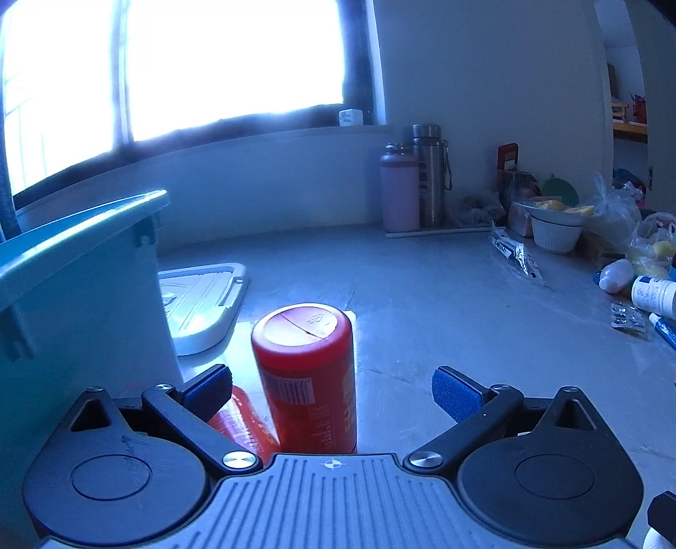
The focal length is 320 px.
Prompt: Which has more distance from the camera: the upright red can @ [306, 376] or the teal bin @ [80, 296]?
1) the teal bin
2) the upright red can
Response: 2

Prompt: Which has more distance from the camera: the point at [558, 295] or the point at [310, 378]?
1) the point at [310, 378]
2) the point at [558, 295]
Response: 2

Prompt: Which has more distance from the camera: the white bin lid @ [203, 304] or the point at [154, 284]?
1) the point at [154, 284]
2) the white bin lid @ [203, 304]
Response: 2

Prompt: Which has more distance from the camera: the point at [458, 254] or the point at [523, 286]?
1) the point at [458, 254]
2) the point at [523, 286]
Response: 1

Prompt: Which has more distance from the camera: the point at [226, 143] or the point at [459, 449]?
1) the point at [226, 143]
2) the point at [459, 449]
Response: 1

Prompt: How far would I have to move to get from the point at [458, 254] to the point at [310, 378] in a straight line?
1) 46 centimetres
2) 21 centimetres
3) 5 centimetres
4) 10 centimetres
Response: 1

